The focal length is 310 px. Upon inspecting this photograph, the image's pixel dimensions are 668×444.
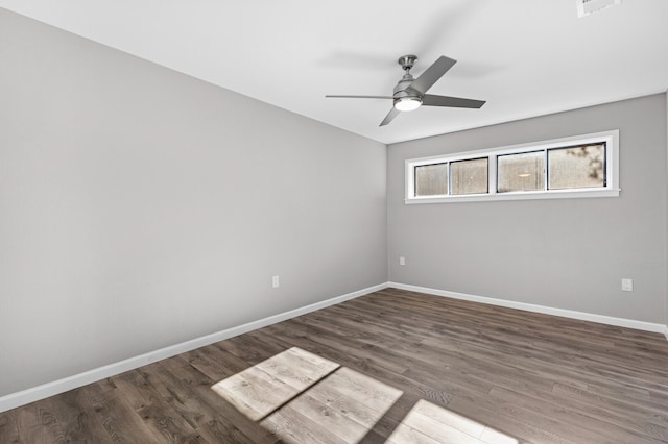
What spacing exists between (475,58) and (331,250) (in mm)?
2637

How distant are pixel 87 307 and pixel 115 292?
0.60 ft

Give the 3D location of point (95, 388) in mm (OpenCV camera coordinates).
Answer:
(-1601, 1118, 2111)

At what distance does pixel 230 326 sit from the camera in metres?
3.02

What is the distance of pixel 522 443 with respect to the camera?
1580mm

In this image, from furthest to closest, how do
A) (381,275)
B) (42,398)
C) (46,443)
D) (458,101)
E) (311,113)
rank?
(381,275)
(311,113)
(458,101)
(42,398)
(46,443)

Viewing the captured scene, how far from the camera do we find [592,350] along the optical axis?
2.69 meters

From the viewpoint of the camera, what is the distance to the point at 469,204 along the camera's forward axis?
14.3ft

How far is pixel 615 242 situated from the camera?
3.36 metres

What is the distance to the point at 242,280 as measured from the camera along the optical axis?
123 inches

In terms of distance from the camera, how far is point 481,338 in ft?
9.80

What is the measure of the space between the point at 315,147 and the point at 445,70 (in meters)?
2.07

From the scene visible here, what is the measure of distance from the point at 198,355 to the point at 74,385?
0.79 metres

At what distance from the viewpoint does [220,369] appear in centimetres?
237

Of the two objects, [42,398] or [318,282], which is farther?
[318,282]

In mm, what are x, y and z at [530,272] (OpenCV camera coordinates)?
(2415, 621, 3859)

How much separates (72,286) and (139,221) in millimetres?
596

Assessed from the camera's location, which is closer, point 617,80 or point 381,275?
point 617,80

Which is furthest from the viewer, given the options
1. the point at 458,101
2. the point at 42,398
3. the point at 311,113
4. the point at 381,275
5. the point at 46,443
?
the point at 381,275

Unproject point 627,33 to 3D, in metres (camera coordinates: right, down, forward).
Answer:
(1.98, -1.27, 2.12)

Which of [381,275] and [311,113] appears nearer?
[311,113]

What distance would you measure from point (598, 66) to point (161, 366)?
4.23 meters

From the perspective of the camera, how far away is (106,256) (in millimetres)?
2264
